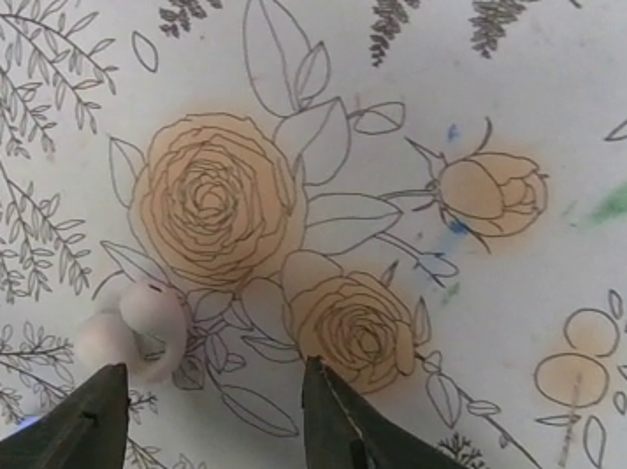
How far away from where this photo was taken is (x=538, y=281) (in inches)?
5.34

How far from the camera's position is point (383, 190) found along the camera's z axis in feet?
0.46

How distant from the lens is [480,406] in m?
0.14

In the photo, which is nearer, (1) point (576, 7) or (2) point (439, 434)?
(1) point (576, 7)

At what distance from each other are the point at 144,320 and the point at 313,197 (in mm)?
49

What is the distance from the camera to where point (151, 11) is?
0.482ft

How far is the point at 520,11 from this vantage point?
128 mm

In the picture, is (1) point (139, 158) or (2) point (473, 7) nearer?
(2) point (473, 7)

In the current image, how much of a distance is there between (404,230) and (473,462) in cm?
5.1

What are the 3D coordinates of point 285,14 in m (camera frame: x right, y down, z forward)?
(-0.006, -0.043, 0.140)

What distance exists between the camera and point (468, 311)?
140mm

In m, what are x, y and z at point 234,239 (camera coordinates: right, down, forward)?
(-0.018, 0.001, 0.151)

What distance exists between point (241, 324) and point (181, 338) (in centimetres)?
1.6

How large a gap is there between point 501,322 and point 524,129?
0.120 ft

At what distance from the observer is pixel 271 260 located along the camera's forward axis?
0.492ft

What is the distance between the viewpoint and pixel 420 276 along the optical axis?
142mm

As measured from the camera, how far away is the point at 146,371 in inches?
6.37

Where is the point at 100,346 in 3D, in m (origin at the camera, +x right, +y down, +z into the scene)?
(-0.051, 0.027, 0.161)

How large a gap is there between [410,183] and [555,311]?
36 millimetres

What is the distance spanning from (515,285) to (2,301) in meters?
0.13
